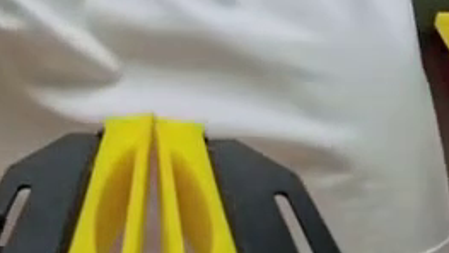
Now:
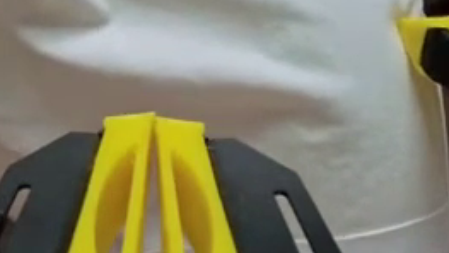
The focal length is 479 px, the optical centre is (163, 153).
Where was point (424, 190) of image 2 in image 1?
[429, 224]
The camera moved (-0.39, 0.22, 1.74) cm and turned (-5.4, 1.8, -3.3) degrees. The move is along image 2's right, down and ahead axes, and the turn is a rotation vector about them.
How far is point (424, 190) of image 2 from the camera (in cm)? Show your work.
Match in image 1: (429, 224)
Lens distortion: too large to triangulate
Depth by eye ≈ 24.0 cm
